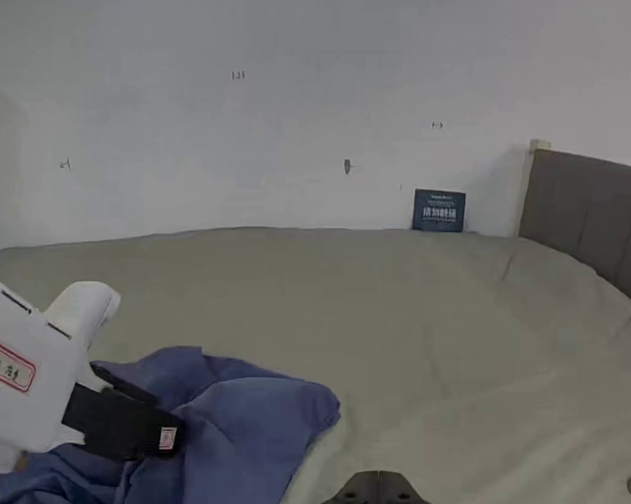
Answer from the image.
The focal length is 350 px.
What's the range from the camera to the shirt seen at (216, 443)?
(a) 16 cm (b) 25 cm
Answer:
b
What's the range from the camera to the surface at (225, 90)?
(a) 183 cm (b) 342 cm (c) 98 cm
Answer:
c
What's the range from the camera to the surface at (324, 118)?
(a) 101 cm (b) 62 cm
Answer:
a
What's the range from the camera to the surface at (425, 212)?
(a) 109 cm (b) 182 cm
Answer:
a
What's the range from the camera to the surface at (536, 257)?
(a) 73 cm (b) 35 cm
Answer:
a
